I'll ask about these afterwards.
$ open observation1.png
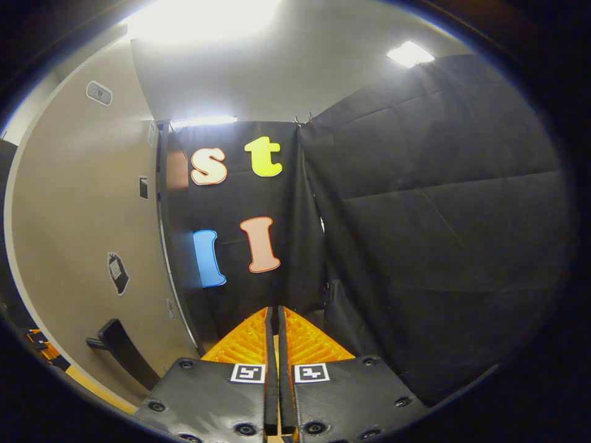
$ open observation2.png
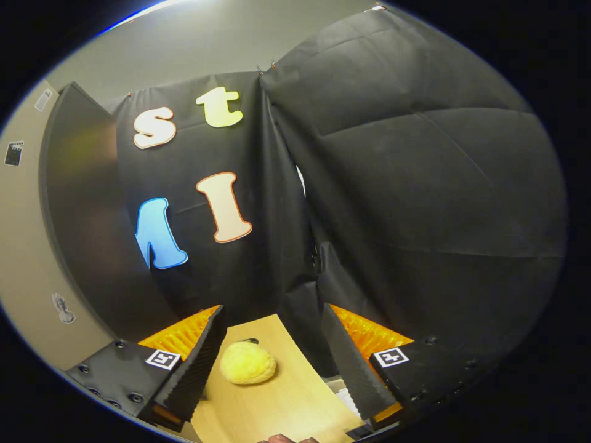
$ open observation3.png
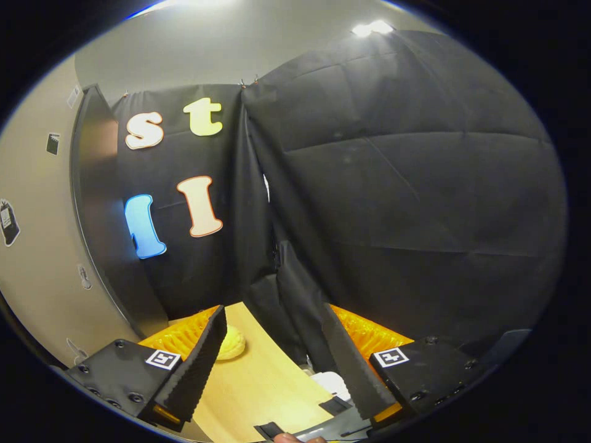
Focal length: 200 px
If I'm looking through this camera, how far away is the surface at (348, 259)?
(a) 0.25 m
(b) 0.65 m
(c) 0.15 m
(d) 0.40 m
b
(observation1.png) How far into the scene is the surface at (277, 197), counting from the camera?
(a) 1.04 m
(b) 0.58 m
a
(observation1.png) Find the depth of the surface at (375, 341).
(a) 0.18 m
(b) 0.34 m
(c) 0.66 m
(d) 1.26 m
c
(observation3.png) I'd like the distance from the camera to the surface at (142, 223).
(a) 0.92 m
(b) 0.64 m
b
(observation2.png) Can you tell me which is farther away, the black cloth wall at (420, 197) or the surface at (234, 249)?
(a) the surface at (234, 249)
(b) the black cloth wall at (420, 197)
a
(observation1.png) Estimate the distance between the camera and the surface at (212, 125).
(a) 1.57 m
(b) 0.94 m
b
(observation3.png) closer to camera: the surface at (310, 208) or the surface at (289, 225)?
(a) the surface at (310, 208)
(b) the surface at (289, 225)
a
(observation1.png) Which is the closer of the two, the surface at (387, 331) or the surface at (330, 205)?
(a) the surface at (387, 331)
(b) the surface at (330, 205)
a
